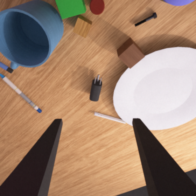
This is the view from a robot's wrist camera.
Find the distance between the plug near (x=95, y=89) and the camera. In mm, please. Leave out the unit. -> 361
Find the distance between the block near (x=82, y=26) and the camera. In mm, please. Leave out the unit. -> 278
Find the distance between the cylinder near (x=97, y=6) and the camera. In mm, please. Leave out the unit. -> 251
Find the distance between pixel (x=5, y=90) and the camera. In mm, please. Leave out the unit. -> 404
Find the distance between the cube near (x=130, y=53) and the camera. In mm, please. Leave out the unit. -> 297
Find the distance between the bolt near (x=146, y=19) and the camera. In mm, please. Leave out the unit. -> 286
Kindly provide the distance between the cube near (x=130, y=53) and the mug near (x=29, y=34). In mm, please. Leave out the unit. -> 207
